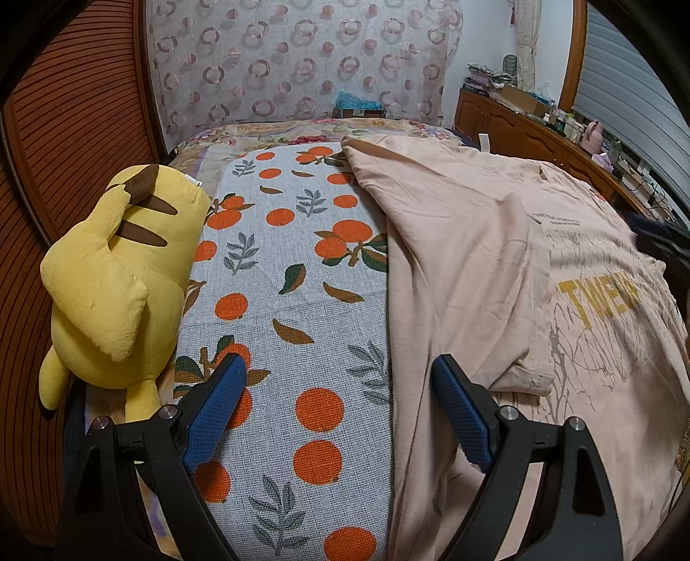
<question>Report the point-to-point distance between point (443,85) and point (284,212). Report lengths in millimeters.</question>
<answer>Approx. 2121 mm.</answer>
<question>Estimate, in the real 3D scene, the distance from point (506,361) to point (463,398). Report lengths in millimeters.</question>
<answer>Approx. 50 mm.</answer>
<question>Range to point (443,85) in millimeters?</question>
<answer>Approx. 1437 mm.</answer>
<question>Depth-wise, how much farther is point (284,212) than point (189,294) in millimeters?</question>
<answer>Approx. 45 mm.</answer>
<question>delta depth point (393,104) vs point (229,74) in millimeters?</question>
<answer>Approx. 366 mm.</answer>
